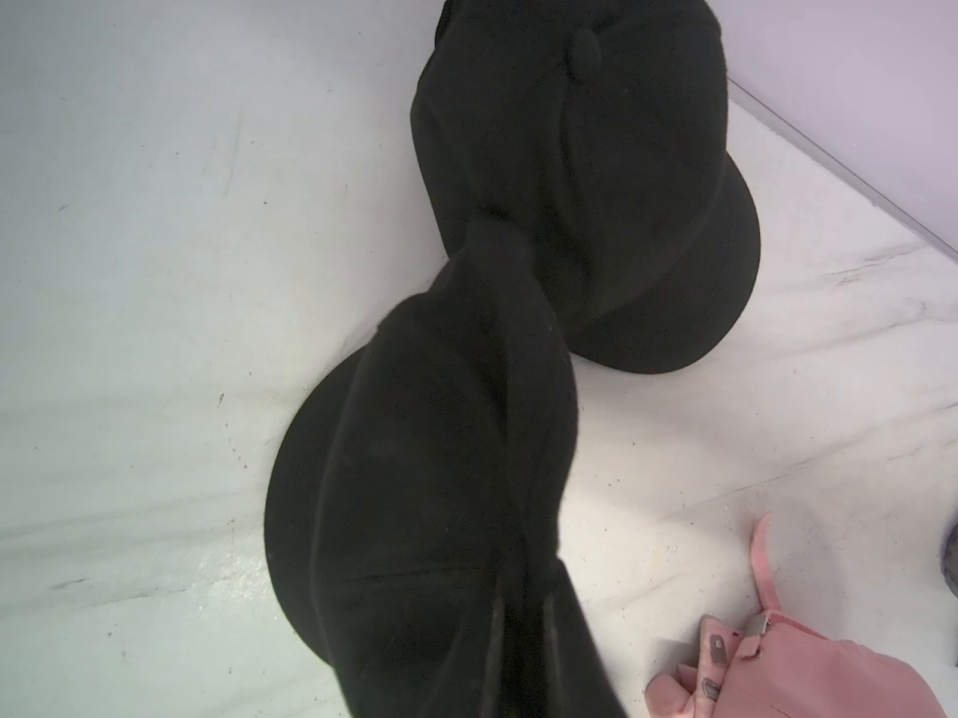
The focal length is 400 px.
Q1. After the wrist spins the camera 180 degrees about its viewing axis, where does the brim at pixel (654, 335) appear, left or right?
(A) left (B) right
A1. (A)

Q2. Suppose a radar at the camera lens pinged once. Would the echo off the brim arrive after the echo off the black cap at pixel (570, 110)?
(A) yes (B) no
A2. (A)

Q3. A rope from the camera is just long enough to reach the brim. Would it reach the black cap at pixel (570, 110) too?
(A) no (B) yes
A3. (B)

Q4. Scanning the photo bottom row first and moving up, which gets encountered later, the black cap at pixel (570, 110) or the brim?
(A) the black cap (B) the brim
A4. (A)

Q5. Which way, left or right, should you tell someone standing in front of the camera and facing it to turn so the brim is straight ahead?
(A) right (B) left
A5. (B)

